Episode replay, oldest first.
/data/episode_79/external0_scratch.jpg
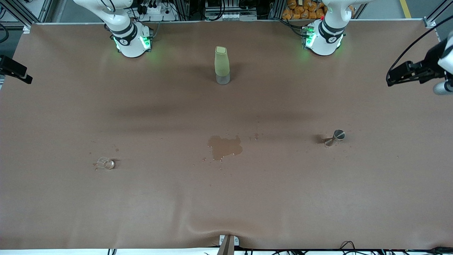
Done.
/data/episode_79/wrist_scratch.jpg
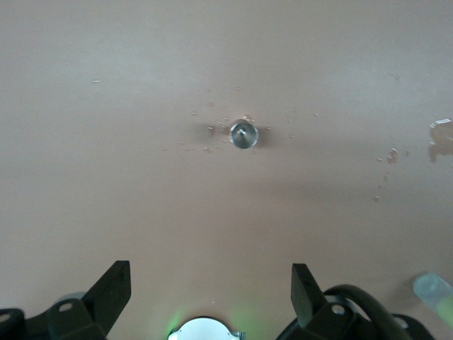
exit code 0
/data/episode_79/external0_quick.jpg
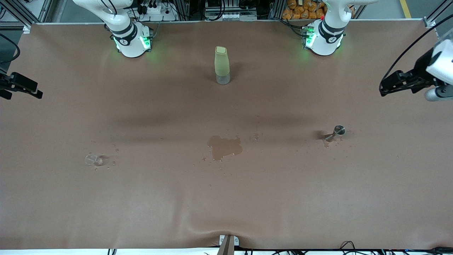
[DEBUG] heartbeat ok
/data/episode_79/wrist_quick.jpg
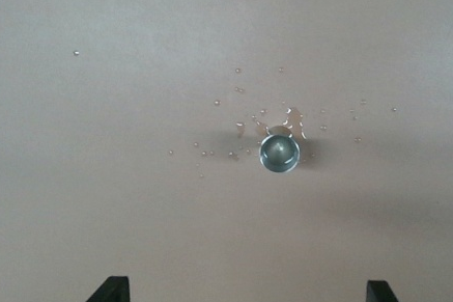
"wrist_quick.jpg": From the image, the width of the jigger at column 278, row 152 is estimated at 48 millimeters.
